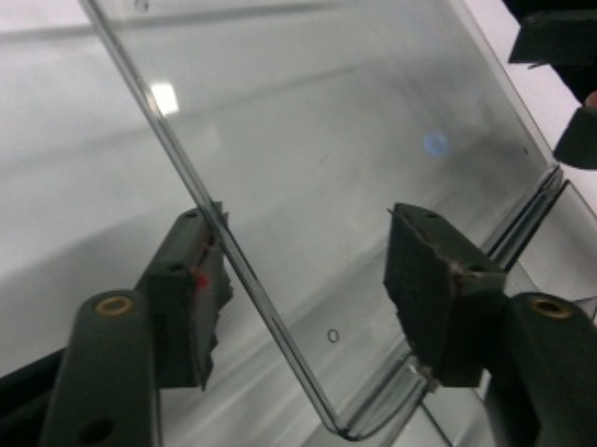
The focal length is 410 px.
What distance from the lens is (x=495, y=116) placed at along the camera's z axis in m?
0.30

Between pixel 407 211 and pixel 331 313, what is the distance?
0.214ft

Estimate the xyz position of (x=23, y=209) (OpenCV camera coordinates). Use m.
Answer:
(-0.077, -0.004, 0.107)

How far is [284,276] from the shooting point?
14.5cm

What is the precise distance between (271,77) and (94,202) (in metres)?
0.10

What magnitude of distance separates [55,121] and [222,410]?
0.336 feet

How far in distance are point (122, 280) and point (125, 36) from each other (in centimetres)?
9.6

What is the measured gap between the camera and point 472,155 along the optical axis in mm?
254

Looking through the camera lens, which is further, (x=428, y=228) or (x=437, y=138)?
(x=437, y=138)

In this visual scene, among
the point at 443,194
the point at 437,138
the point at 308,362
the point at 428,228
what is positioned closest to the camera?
the point at 428,228

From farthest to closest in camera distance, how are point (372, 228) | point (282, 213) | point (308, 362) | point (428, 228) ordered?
point (372, 228) → point (282, 213) → point (308, 362) → point (428, 228)

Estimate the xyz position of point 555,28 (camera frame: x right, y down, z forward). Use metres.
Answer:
(0.133, -0.102, 0.220)

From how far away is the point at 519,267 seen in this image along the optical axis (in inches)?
9.11

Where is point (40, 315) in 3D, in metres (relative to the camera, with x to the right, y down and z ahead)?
(-0.067, 0.024, 0.099)

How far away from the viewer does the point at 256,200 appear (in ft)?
0.50

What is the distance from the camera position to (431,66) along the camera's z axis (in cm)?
27.5

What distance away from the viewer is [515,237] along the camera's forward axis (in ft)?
0.51

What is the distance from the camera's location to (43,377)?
2.44 inches

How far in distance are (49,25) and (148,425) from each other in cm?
14.6

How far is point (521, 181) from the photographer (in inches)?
10.87

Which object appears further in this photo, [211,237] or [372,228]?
[372,228]

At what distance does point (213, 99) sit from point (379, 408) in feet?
0.41

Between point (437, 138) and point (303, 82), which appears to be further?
point (437, 138)
